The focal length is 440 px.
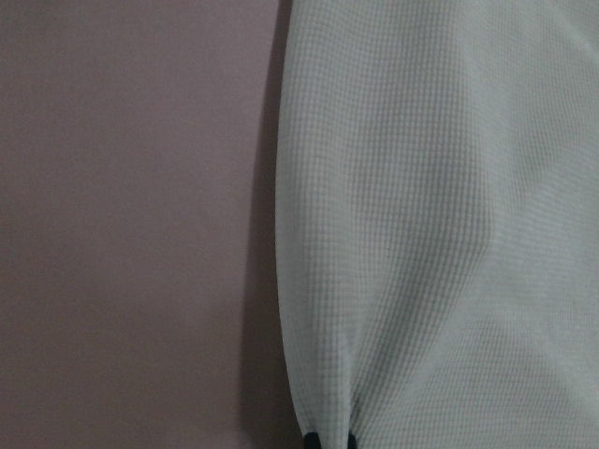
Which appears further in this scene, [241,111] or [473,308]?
[473,308]

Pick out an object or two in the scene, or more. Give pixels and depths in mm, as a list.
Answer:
- pale sage-green knit shirt [421,233]: 163 mm

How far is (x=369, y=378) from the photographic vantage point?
0.151 metres

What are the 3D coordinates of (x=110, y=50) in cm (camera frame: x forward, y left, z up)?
(13.9, 6.1, 5.7)

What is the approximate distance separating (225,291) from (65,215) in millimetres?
55

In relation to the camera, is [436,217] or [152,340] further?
[436,217]

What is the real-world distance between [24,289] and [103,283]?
2.1 cm

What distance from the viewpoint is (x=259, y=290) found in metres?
0.154

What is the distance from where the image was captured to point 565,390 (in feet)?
0.633

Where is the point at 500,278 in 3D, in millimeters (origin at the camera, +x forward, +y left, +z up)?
(183, -84, -22)

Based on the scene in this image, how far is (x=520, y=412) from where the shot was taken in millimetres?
186

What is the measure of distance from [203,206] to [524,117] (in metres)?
0.154

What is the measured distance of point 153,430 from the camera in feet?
0.455

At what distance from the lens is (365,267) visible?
0.158m

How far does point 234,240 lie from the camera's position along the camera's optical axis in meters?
0.151

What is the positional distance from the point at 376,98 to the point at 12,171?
0.420ft

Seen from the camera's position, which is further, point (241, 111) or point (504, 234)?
point (504, 234)

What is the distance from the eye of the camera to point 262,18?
15.8cm
